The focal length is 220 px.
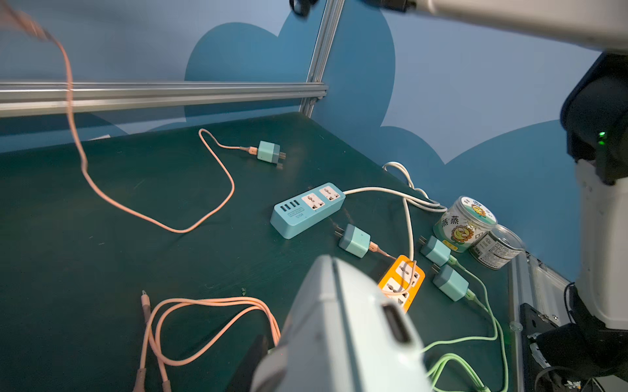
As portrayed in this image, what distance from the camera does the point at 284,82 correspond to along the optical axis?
2.023ft

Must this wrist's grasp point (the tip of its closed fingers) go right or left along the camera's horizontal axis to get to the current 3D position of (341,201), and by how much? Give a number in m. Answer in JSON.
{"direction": "right", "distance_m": 0.060}

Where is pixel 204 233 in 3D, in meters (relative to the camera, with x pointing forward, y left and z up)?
(0.308, 0.147, -0.028)

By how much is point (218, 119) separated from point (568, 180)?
30.91 inches

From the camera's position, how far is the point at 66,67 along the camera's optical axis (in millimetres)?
298

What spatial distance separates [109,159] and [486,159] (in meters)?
0.768

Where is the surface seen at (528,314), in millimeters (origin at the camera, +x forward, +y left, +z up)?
(402, -402, -174)

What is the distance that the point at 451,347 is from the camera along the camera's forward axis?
12.33 inches

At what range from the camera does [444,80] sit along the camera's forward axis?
1.698 feet

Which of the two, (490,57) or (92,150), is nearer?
(92,150)

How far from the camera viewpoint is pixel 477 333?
1.129ft

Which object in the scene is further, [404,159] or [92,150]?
[404,159]

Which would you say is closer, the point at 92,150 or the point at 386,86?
the point at 92,150

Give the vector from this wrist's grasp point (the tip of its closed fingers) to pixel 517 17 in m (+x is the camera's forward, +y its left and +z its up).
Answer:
(0.049, -0.136, 0.171)

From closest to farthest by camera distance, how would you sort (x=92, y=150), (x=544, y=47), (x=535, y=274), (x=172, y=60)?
(x=92, y=150)
(x=172, y=60)
(x=544, y=47)
(x=535, y=274)

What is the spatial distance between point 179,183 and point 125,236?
0.113m

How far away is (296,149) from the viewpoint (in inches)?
21.29

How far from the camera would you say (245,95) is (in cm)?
48.7

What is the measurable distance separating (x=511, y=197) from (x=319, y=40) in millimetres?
629

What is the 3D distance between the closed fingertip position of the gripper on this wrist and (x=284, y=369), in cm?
2.3

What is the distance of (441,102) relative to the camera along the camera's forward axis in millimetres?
537

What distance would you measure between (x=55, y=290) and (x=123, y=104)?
0.259m

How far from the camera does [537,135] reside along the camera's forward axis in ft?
1.552

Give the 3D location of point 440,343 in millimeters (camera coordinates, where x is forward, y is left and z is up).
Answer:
(310, -185, -172)

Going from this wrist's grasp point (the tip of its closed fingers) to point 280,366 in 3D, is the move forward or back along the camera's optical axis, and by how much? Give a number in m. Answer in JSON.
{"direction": "back", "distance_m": 0.023}

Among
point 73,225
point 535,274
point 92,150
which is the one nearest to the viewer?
point 73,225

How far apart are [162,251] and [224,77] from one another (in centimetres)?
37.6
